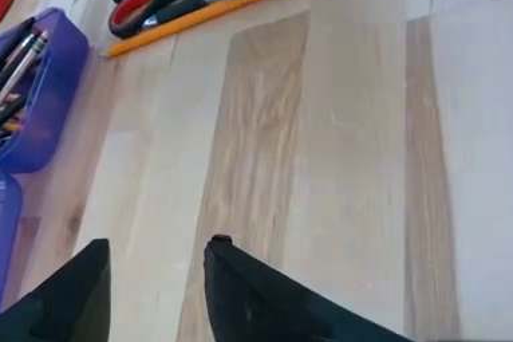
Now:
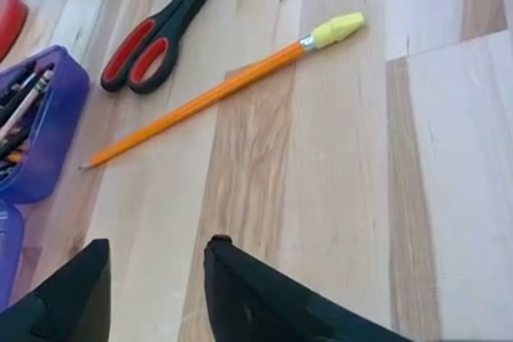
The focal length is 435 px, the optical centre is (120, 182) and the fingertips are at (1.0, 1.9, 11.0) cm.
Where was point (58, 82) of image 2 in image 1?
[55, 47]
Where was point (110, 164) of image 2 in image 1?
[111, 130]
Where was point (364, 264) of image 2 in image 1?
[379, 235]
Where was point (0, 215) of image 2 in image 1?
out of view
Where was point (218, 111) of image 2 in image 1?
[225, 73]
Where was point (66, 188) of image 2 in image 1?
[65, 156]
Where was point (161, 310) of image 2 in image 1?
[163, 279]
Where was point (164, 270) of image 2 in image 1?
[166, 240]
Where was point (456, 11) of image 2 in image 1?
out of view
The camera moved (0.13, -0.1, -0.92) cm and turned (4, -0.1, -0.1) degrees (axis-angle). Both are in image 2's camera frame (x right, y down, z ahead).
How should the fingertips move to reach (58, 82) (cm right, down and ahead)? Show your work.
In image 1: (55, 47)
Lens distortion: small
With the camera's turn undone = (55, 47) rotated by (-4, 0.1, 0.1) degrees = (57, 80)
Shift in y = 80 - 82 = -2 px, too small to triangulate
Depth: about 35.2 cm
Right of the camera = (x - centre x) * depth / focal length = (58 - 120) * 35.2 / 435 = -5.0 cm
Down from the camera = (y - centre y) * depth / focal length = (82 - 182) * 35.2 / 435 = -8.1 cm
Offset = (right, down, depth) - fingertips = (-5.0, -8.1, 35.2) - (1.0, 1.9, 11.0) = (-6.0, -10.0, 24.2) cm
Would closing now pinch that exact spot? no
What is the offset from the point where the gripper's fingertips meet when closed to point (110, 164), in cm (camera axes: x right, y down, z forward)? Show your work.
In image 1: (111, 130)
Lens distortion: small
With the camera's turn undone = (111, 130) rotated by (-4, 0.1, 0.1) degrees = (112, 161)
Shift in y = 161 - 164 = -3 px, too small to triangulate
Depth: about 31.1 cm
Right of the camera = (x - centre x) * depth / focal length = (110 - 120) * 31.1 / 435 = -0.7 cm
Down from the camera = (y - centre y) * depth / focal length = (164 - 182) * 31.1 / 435 = -1.3 cm
Offset = (right, down, depth) - fingertips = (-0.7, -1.3, 31.1) - (1.0, 1.9, 11.0) = (-1.7, -3.2, 20.1) cm
Would closing now pinch that exact spot? no
